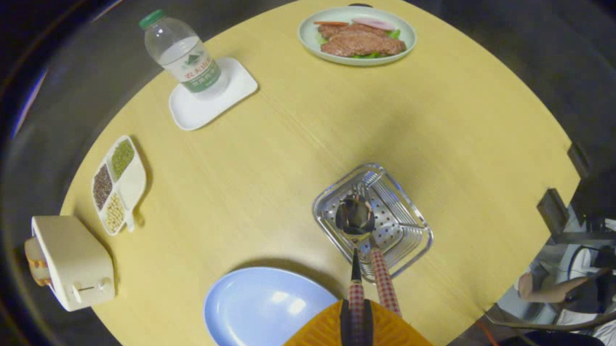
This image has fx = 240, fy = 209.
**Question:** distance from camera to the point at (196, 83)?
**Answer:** 11.5 inches.

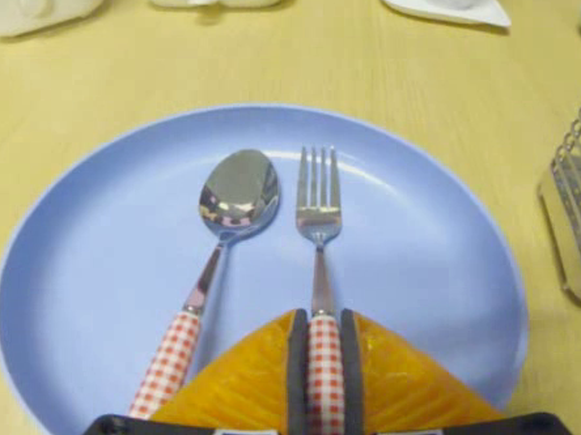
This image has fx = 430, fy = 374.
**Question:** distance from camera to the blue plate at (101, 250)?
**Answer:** 7.1 inches.

